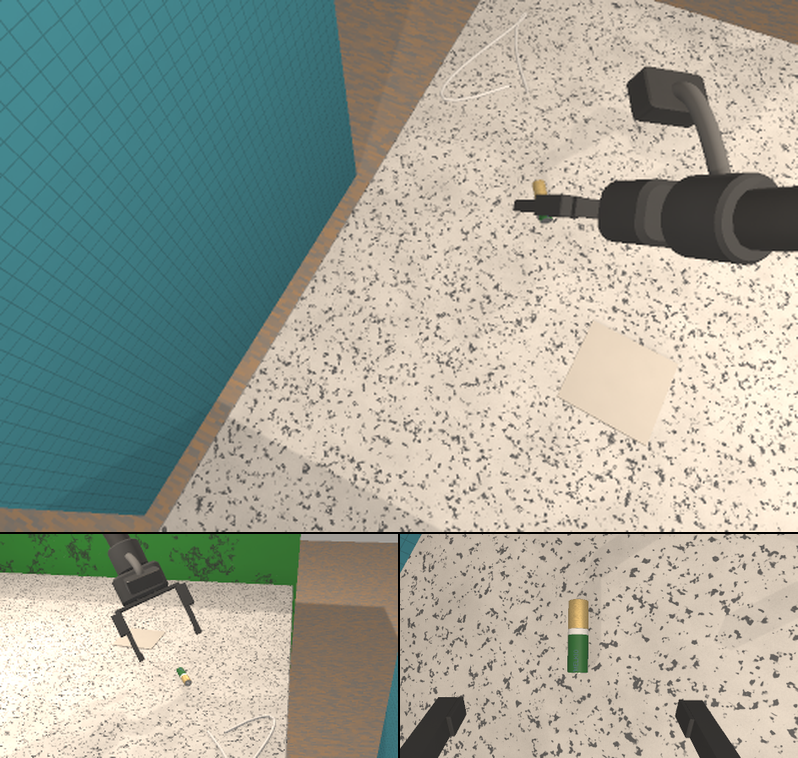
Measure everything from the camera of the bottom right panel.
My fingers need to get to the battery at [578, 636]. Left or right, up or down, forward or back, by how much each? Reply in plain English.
Should be 0.3 centimetres to the right, 1.3 centimetres up and 5.3 centimetres forward.

